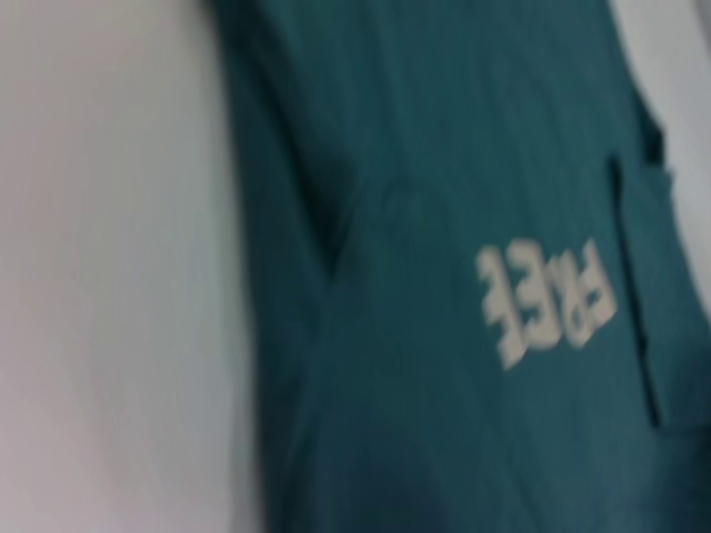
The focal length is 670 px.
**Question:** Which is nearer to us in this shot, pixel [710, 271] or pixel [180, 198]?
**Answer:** Pixel [180, 198].

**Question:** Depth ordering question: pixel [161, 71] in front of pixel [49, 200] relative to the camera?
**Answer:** No.

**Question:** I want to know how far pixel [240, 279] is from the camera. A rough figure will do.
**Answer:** 23 cm.

